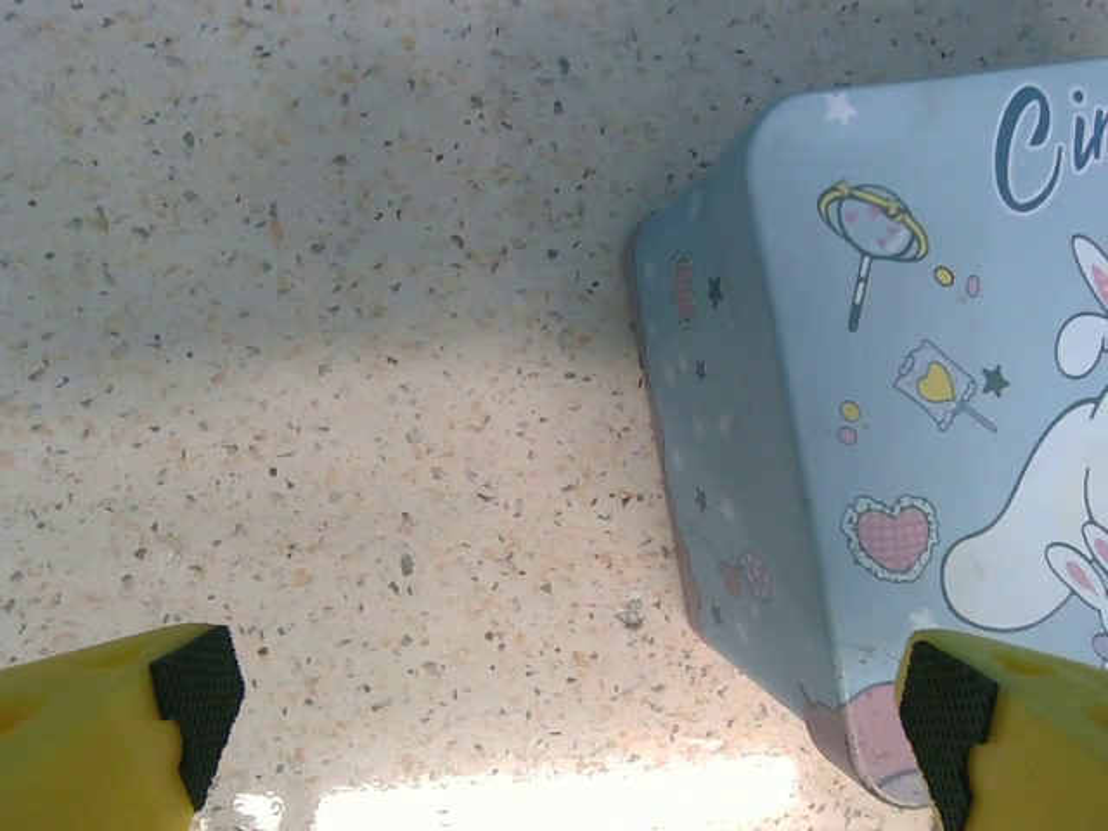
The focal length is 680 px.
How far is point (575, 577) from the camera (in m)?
0.186
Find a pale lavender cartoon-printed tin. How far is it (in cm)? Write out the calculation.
Position in the image: (871, 303)
Opposite edges: (868, 89), (868, 786)
Size in pixels = 786 - 89 = 697 px
True size ~ 12.3 cm
Distance = focal length * true size / size in pixels = 680 * 12.3 / 697 = 12.0 cm
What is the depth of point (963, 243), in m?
0.121
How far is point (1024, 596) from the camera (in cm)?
12.4
